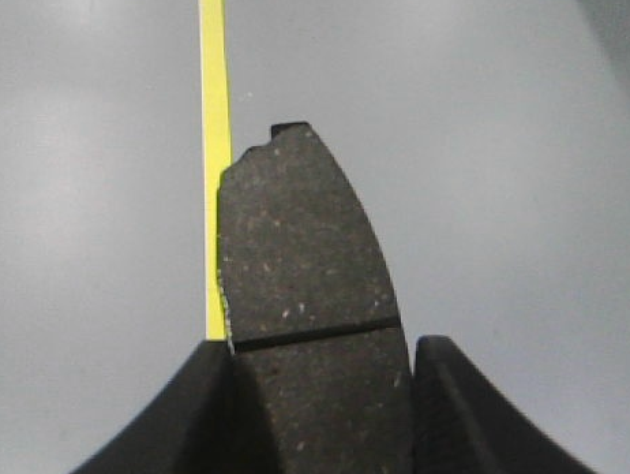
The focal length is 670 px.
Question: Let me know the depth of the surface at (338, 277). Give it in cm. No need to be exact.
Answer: 13 centimetres.

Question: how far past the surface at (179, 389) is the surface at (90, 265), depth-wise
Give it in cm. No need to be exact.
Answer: 107 centimetres.

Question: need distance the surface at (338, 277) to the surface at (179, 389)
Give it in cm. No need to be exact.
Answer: 4 centimetres.

